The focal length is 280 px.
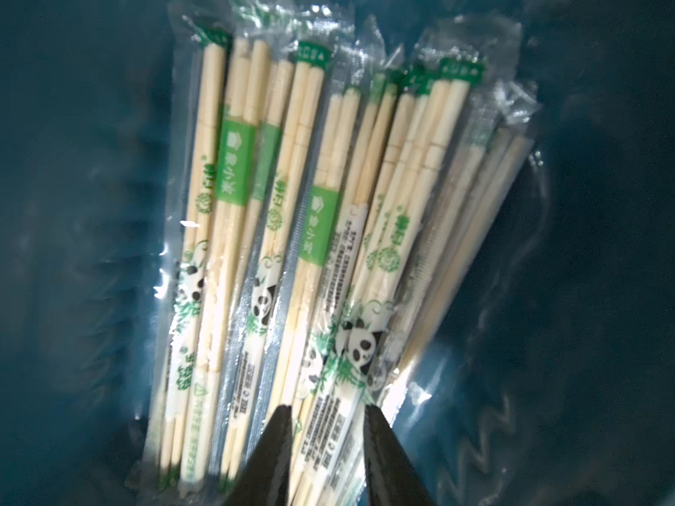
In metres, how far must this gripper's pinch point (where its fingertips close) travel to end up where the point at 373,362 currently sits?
0.02

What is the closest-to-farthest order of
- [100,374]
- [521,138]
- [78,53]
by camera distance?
[78,53] → [521,138] → [100,374]

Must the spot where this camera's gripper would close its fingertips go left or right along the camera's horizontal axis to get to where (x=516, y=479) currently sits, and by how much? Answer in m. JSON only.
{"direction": "right", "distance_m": 0.059}

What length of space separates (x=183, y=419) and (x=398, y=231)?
0.13 metres

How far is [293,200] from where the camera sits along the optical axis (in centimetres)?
10.5

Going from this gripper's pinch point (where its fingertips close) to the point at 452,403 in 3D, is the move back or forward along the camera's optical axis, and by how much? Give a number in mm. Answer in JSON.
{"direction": "forward", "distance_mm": 23}

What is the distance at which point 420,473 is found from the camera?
0.404 feet

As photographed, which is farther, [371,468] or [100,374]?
[100,374]

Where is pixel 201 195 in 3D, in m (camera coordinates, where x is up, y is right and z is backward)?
(0.021, -0.052, -0.107)

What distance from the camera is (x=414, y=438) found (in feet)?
0.41

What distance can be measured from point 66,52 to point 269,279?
0.275 feet

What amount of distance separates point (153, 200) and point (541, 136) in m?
0.14

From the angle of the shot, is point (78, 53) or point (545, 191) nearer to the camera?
point (78, 53)

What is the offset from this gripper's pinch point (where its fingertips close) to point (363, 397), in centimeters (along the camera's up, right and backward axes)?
(-0.2, 1.3, -1.7)

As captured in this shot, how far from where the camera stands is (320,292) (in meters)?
0.11

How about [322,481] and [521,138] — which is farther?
[322,481]

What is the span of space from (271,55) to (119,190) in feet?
0.22

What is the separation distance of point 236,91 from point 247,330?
0.09m

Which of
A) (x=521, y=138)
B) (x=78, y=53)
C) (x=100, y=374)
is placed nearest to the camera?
(x=78, y=53)

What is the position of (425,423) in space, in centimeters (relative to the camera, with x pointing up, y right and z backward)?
(-6.9, 3.8, -12.4)

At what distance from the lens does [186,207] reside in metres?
0.11

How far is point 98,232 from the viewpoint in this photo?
93mm

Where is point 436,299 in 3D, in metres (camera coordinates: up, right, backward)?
(-0.016, 0.037, -0.108)

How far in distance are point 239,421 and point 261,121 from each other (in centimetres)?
12.2

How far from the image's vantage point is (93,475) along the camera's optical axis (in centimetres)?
12.4

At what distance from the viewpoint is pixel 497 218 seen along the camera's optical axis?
103mm

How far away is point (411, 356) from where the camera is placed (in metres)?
0.11
